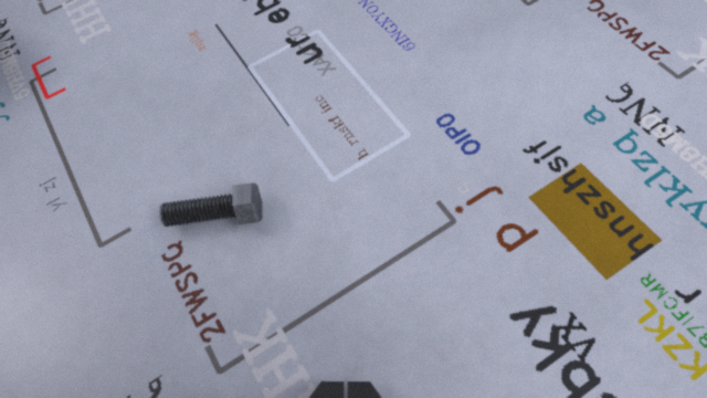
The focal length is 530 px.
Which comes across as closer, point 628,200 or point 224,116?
point 628,200

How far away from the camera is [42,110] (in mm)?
203

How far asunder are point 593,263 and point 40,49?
226 mm

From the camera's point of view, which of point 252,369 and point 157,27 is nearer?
point 252,369

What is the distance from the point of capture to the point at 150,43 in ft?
0.706

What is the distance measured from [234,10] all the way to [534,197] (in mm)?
142

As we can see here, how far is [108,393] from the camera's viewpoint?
0.493ft

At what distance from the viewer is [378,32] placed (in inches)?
8.14

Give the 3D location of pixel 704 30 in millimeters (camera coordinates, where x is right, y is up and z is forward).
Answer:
(128, 61, 193)

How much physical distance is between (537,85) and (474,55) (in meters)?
0.026

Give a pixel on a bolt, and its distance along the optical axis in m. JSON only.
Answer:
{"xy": [215, 208], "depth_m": 0.166}

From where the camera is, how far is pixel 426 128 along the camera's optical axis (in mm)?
183

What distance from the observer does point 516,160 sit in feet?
0.571

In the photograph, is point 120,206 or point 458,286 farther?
point 120,206

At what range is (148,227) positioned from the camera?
0.175 m

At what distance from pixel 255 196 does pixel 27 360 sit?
8.3cm

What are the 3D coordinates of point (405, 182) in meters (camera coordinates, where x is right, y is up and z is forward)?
(0.017, 0.005, 0.174)

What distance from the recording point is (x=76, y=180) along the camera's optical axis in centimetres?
18.6
